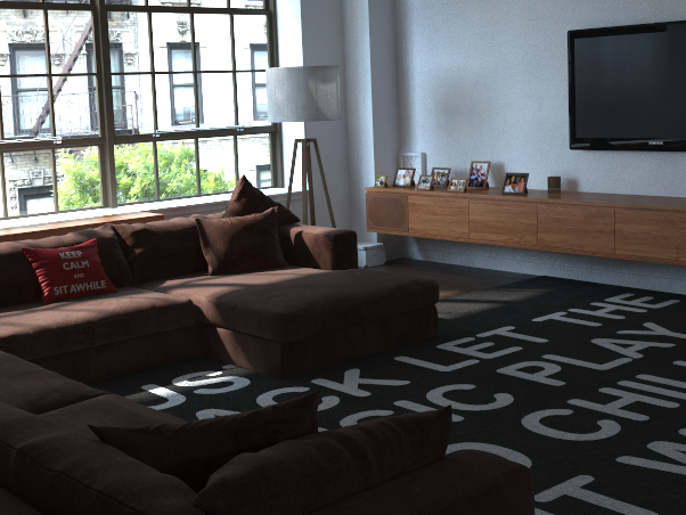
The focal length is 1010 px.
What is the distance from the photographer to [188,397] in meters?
4.73

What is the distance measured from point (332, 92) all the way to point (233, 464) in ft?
17.7

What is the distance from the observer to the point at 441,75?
308 inches

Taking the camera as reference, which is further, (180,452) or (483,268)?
(483,268)

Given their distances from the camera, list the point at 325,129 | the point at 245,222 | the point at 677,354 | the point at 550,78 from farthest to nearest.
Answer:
1. the point at 325,129
2. the point at 550,78
3. the point at 245,222
4. the point at 677,354

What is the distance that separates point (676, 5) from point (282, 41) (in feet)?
10.2

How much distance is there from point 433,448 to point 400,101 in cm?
611

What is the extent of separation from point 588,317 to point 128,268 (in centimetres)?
270

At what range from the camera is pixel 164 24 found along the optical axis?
291 inches

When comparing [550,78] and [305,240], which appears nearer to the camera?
[305,240]

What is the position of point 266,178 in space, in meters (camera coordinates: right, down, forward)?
(-0.63, -0.65, 8.21)

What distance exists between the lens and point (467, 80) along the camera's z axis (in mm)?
7629

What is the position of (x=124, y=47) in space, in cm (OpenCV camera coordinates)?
(-157, -151, 718)

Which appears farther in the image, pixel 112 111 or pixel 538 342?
pixel 112 111

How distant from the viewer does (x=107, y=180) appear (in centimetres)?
719

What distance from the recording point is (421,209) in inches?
297

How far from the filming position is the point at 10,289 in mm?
5292

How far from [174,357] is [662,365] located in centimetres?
245

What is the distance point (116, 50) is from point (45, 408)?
4.15 m

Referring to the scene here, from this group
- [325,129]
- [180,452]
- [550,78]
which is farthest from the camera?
[325,129]

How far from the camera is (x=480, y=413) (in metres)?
4.34

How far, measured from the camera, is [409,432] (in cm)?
228

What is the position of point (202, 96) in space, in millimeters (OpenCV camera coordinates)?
(-1080, -1236, 7674)
